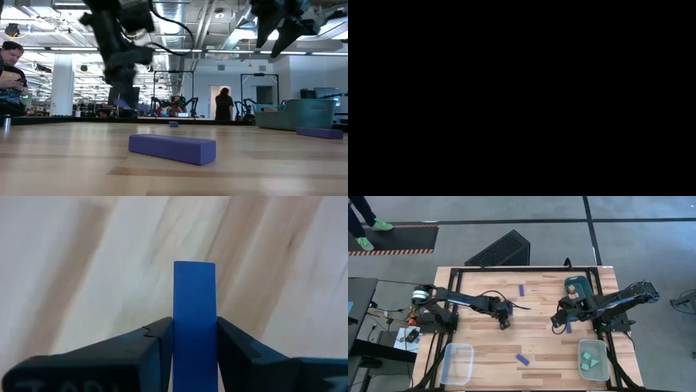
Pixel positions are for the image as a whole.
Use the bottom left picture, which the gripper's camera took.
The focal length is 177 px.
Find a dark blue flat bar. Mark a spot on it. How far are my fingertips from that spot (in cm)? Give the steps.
Where the fingertips would meet: pixel (192, 326), depth: about 11.0 cm
Dark blue flat bar: pixel (194, 305), depth: about 9.9 cm
Forward = object depth - fingertip depth = 9.9 - 11.0 = -1.1 cm
Right of the fingertips: about 0.0 cm
Down from the fingertips: about -1.4 cm
Distance = sqrt(forward^2 + right^2 + down^2) = sqrt((-1.1)^2 + 0.0^2 + (-1.4)^2) = 1.8 cm
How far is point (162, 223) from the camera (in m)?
0.164
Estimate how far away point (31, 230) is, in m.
0.166
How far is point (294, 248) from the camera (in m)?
0.163
